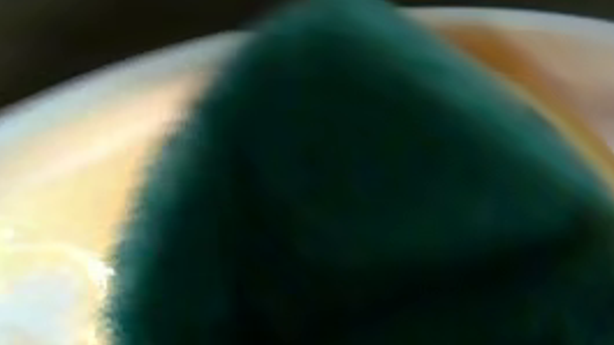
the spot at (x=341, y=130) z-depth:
9.4 centimeters
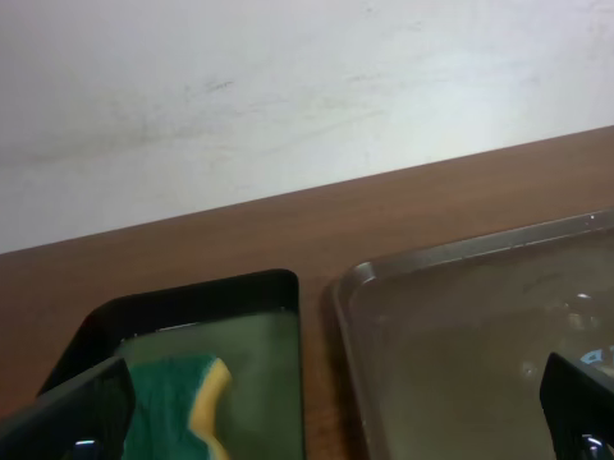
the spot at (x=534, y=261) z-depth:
37.8 centimeters
